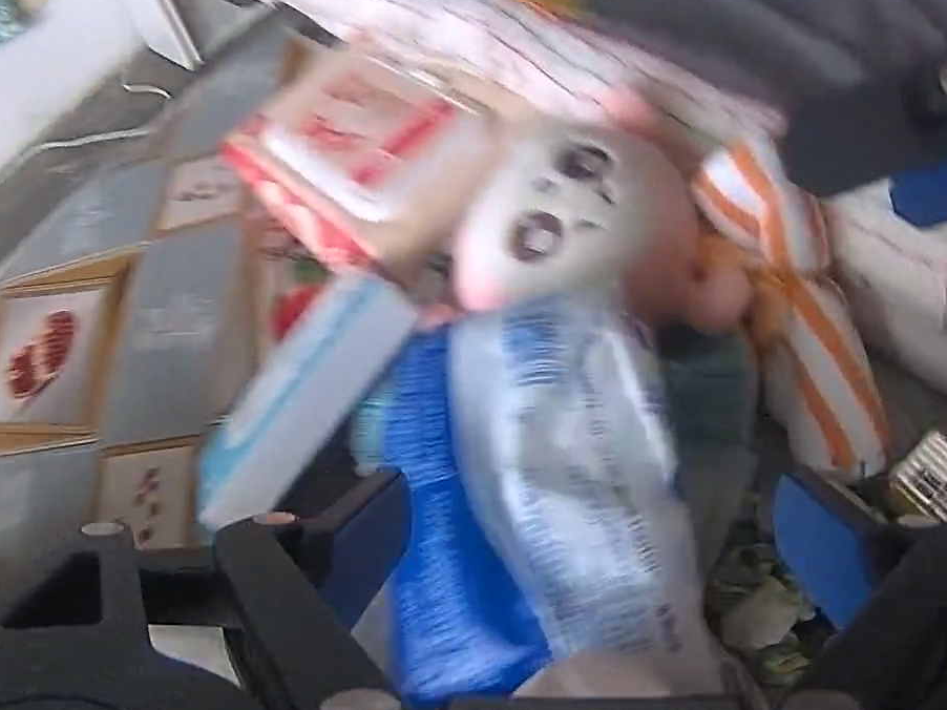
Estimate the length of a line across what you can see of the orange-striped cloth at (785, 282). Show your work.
True size ≈ 12.0 cm
Opposite edges: (737, 141), (851, 476)
Size in pixels = √((851 - 737)² + (476 - 141)²) = 354 px
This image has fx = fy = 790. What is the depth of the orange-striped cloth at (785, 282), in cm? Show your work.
Distance = focal length · true size / size in pixels = 790 · 12.0 / 354 = 26.8 cm
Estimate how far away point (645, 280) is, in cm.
25.1
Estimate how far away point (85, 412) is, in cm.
34.4
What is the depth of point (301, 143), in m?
0.349
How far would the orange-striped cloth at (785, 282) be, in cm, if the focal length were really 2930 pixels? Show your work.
Distance = focal length · true size / size in pixels = 2930 · 12.0 / 354 = 99.3 cm
